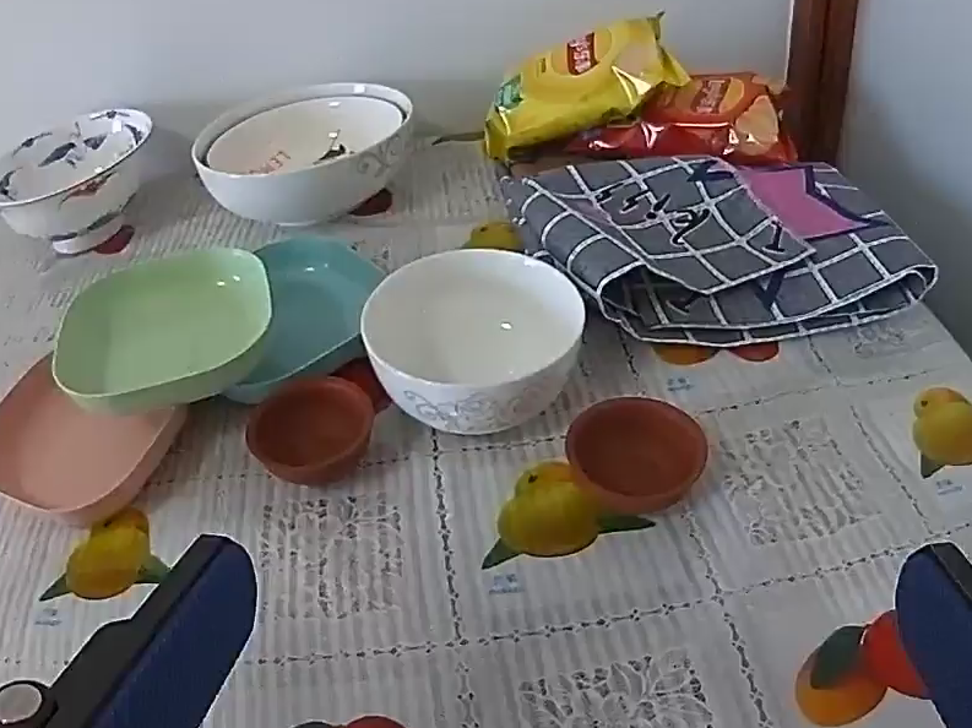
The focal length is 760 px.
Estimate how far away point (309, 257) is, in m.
0.527
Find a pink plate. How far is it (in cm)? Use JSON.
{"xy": [75, 465], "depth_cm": 38.1}
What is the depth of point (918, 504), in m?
0.377
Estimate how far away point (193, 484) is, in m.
0.384
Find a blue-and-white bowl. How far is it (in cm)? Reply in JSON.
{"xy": [55, 166], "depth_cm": 60.8}
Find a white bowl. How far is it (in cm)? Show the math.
Pixel: (471, 337)
Edge pixels: (363, 341), (580, 341)
Span in pixels = 580 - 363 = 217 px
True span ~ 11.9 cm
Depth = focal length * true span / span in pixels = 760 * 11.9 / 217 = 41.7 cm
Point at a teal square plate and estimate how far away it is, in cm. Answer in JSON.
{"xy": [320, 282], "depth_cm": 52.2}
